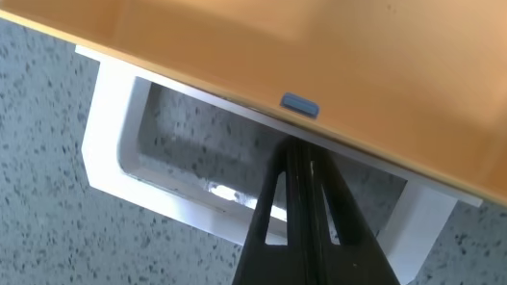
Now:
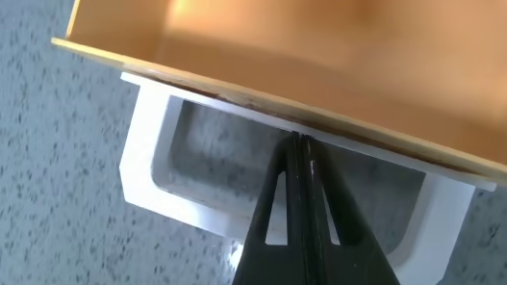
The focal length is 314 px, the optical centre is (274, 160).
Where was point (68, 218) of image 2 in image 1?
[49, 78]
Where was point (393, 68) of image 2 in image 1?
out of view
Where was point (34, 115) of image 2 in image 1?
out of view
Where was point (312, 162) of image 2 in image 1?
on the gripper
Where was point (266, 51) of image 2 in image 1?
out of view
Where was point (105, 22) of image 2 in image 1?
out of view
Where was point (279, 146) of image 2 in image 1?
on the gripper
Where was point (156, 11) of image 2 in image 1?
out of view
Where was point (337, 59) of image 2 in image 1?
out of view
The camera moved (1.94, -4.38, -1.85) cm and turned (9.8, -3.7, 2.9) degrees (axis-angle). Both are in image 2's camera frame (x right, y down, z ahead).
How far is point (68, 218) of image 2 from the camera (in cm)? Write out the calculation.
In image 1: (49, 78)
Lens distortion: small
Corrected for the turn = (49, 78) rotated by (-9.8, 3.7, -2.9) degrees = (81, 146)
Parallax in y = 146 - 218 = -72 px
Pixels from centre = 146 - 160 = -14 px
Depth = (focal length × move down - pixels from centre × move ahead) / parallax = (314 × (-4.38) - (-14) × (-1.85)) / (-72) = (-1375.32 - 25.9) / (-72) = -1401.22 / (-72) = 19.5 cm
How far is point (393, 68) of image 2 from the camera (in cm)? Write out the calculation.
In image 1: out of view, so can't triangulate
Estimated depth ≈ 15.4 cm
